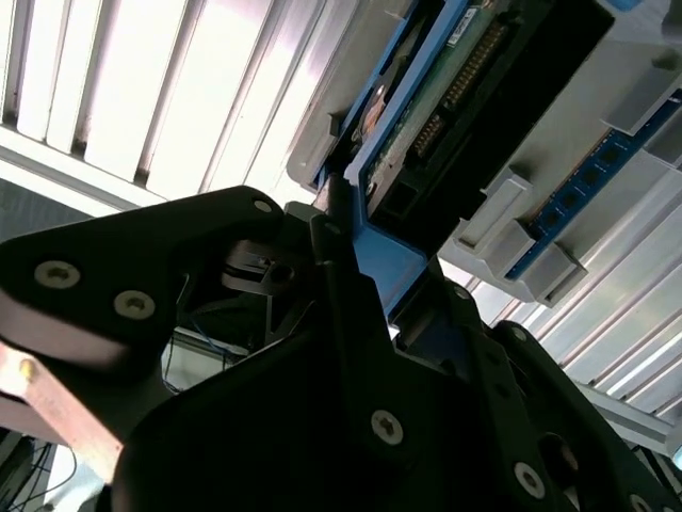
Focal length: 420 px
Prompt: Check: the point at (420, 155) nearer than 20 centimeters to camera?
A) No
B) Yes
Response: B

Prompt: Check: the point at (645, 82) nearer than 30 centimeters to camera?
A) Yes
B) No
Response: A

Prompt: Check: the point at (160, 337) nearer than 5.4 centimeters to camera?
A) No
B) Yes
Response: A

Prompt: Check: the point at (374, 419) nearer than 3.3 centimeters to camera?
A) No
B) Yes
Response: A

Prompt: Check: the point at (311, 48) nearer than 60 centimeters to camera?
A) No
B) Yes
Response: B

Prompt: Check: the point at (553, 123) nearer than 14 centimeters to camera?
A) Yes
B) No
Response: B

